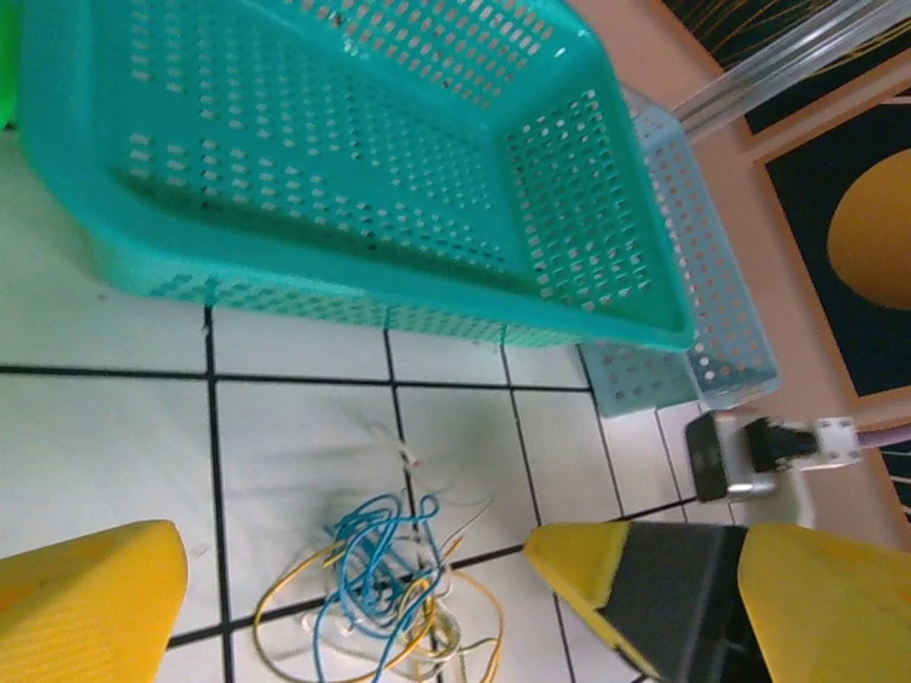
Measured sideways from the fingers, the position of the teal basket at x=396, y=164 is 4.0 cm left.
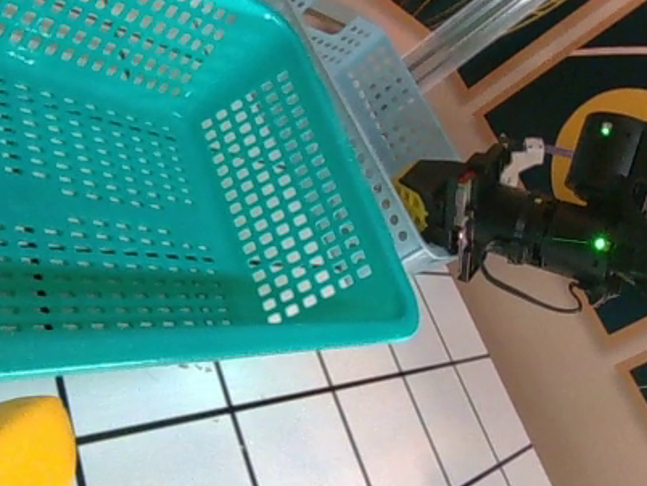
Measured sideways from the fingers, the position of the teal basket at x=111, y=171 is 16.6 cm left.
